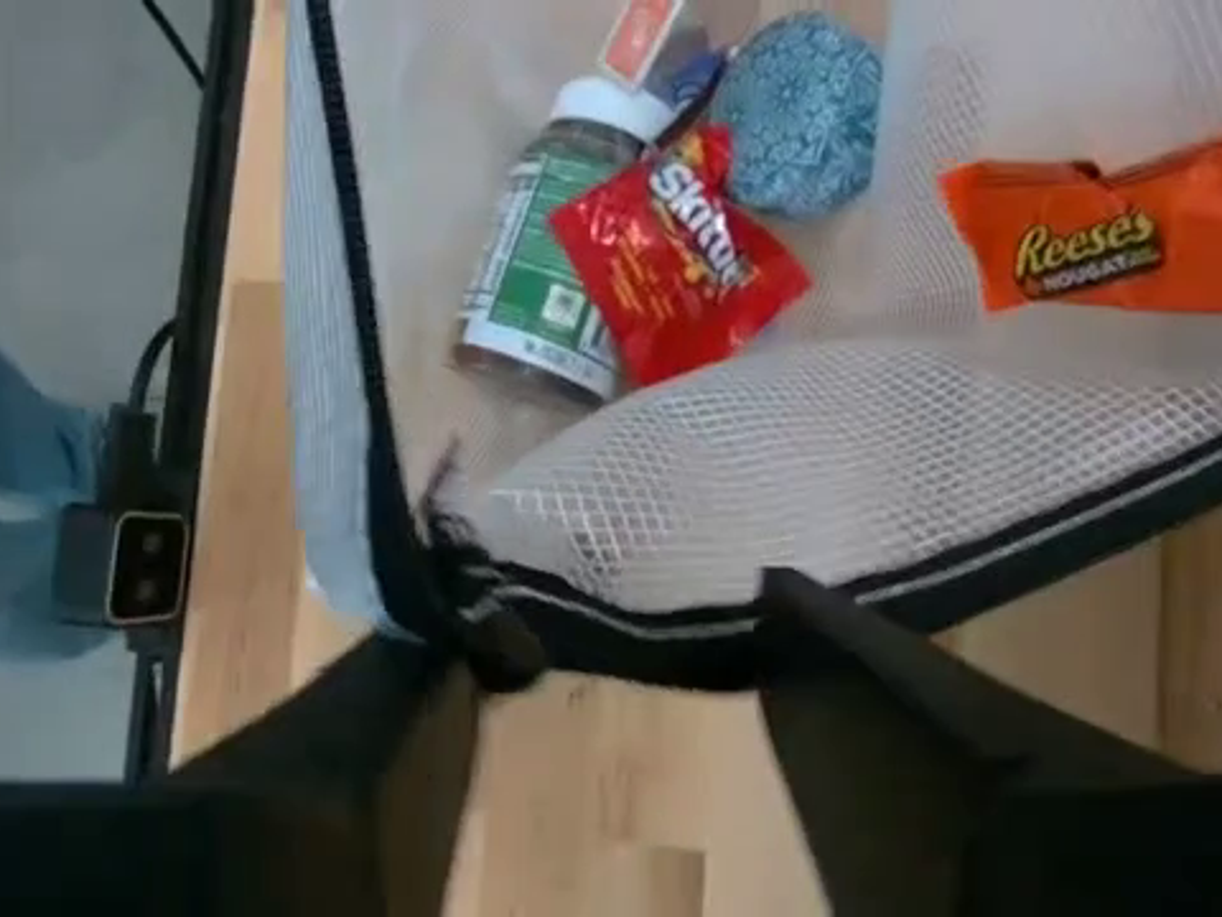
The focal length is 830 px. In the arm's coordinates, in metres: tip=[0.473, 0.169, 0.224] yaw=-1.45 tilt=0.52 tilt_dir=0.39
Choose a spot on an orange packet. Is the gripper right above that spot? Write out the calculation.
Orange packet: pixel (1202, 230)
Where the gripper would land: (661, 588)
Offset right in the image ≈ 0.112 m
Offset up in the image ≈ 0.072 m
Image right, in the arm's axes = (cos(yaw), sin(yaw)) = (cos(-1.45), sin(-1.45)) = (0.121, -0.993)
Image up, in the arm's axes = (-sin(yaw), cos(yaw)) = (0.993, 0.121)
Move = offset right × image right + offset up × image up = 0.112 × (0.121, -0.993) + 0.072 × (0.993, 0.121) = (0.085, -0.103) m
Target = tip + move = (0.473, 0.169) + (0.085, -0.103) = (0.558, 0.066) m
Length of the move = √(0.085² + (-0.103)²) = 0.134 m
Lined up (within 0.02 m)? 0.134 ≥ 0.02, so no
